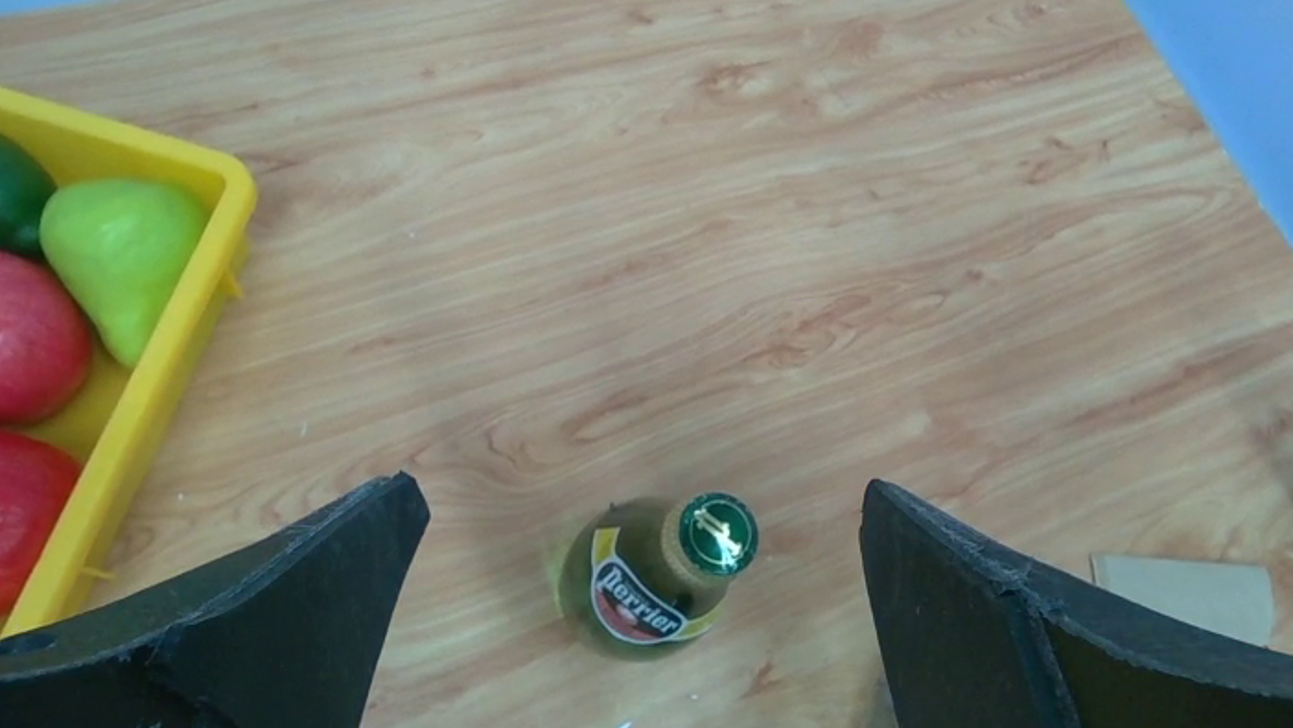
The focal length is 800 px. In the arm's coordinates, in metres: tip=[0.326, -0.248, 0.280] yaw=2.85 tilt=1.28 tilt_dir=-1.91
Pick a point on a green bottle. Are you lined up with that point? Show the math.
Green bottle: pixel (638, 607)
Going straight down, the gripper lands at: (544, 636)
Error right in the image ≈ 0.025 m
Error up in the image ≈ -0.001 m
Image right, in the arm's axes = (cos(yaw), sin(yaw)) = (cos(2.85), sin(2.85)) = (-0.958, 0.287)
Image up, in the arm's axes = (-sin(yaw), cos(yaw)) = (-0.287, -0.958)
Move = error right * image right + error up * image up = 0.025 * (-0.958, 0.287) + (-0.001) * (-0.287, -0.958) = (-0.024, 0.008) m
Goal = tip + move = (0.326, -0.248) + (-0.024, 0.008) = (0.302, -0.240) m
Distance to move = sqrt((-0.024)^2 + 0.008^2) = 0.025 m
Lined up (within 0.02 m)? 0.025 >= 0.02, so no
